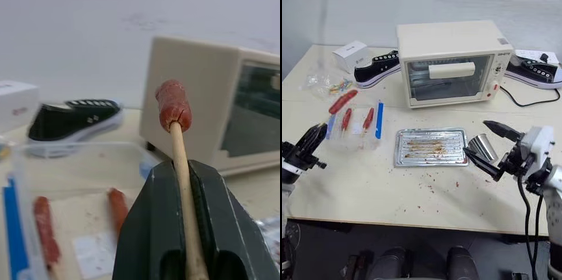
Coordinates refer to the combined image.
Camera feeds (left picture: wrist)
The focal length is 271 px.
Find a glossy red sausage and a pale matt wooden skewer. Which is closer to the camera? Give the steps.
Glossy red sausage: pixel (173, 103), depth ≈ 12.6 cm
Pale matt wooden skewer: pixel (183, 187), depth ≈ 7.9 cm
Comparison: 7.9 < 12.6
Closer to the camera: pale matt wooden skewer
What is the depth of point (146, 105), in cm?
49.0
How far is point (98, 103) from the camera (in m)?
0.53
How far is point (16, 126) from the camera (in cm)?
49.2
